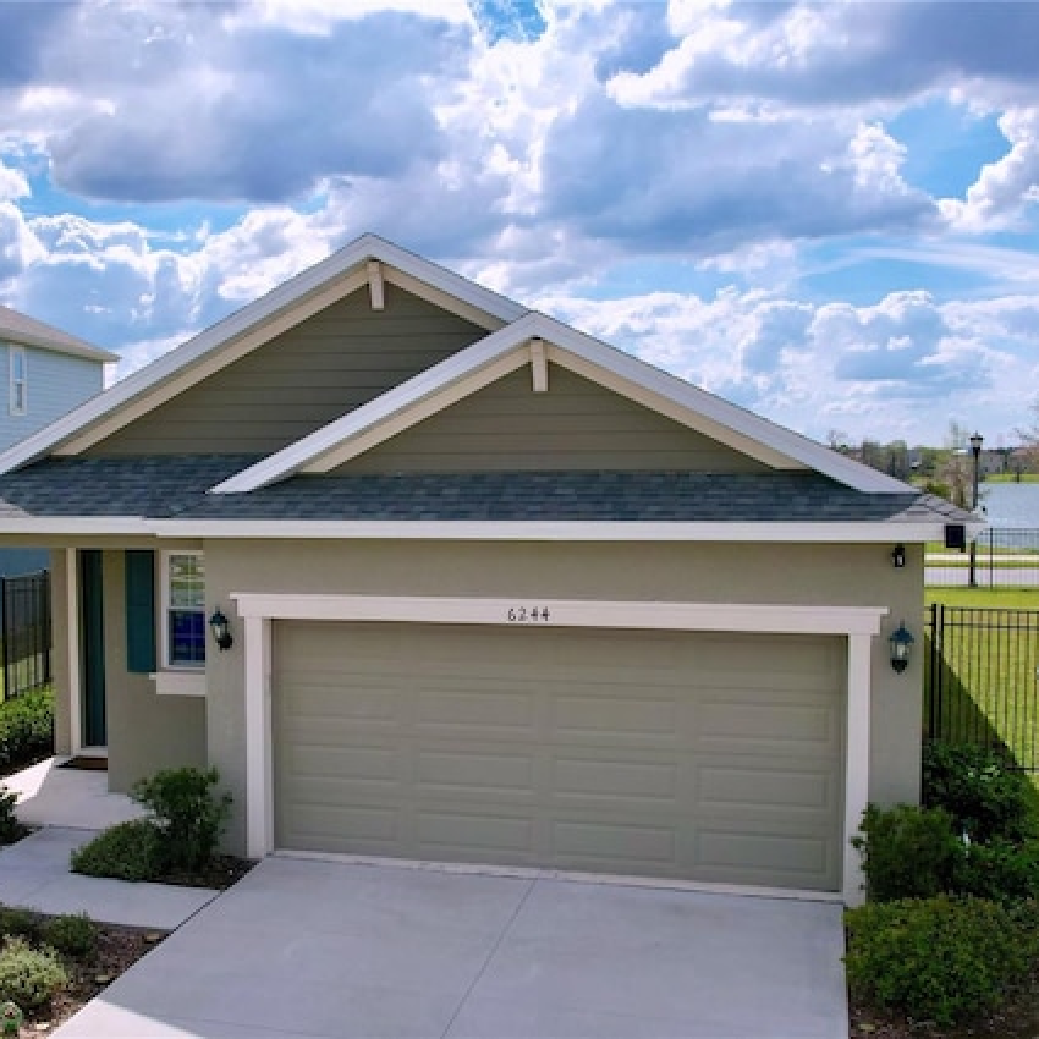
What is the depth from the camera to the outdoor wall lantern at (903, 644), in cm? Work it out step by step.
Opposite edges: (901, 622), (901, 673)
True span across the line of sight ≈ 38.2 cm
Apparent span = 673 - 622 = 51 px
Focal length ≈ 1210 px
Distance = focal length × true span / apparent span = 1210 × 38.2 / 51 = 906.3 cm
